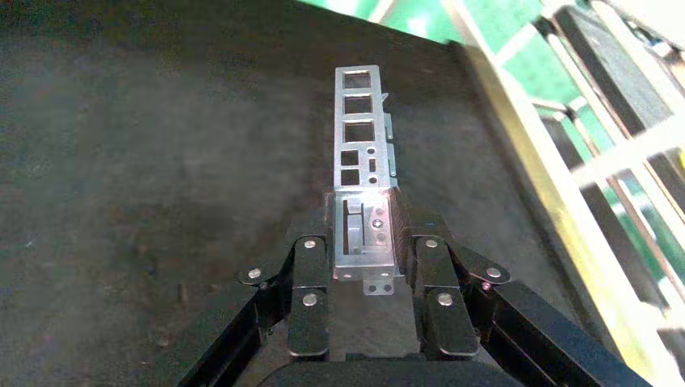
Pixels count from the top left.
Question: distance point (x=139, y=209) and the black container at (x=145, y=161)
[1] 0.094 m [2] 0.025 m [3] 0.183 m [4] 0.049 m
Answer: [2] 0.025 m

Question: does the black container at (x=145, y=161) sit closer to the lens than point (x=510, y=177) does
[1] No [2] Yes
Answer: [2] Yes

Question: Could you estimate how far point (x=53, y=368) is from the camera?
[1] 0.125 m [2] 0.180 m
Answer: [1] 0.125 m

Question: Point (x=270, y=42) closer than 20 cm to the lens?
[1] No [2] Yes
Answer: [1] No

